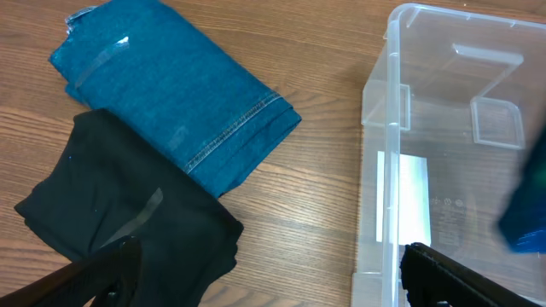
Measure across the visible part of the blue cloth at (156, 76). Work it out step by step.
True size ≈ 31.5 cm
Opposite edges: (72, 17), (266, 155)
Size in pixels = √((266 - 72)² + (155 - 17)²) = 238 px
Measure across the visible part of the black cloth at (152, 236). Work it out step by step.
True size ≈ 22.5 cm
Opposite edges: (59, 162), (210, 283)
Size in pixels = √((210 - 59)² + (283 - 162)²) = 193 px
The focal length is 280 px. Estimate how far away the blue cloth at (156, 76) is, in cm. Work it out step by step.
Distance = focal length · true size / size in pixels = 280 · 31.5 / 238 = 37.1 cm
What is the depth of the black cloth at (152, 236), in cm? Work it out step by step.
Distance = focal length · true size / size in pixels = 280 · 22.5 / 193 = 32.6 cm
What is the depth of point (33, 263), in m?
0.327
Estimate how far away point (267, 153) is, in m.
0.380
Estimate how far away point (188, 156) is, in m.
0.332
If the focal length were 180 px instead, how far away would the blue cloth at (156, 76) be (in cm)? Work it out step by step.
Distance = focal length · true size / size in pixels = 180 · 31.5 / 238 = 23.8 cm
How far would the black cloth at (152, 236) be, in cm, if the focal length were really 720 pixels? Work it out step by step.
Distance = focal length · true size / size in pixels = 720 · 22.5 / 193 = 83.9 cm
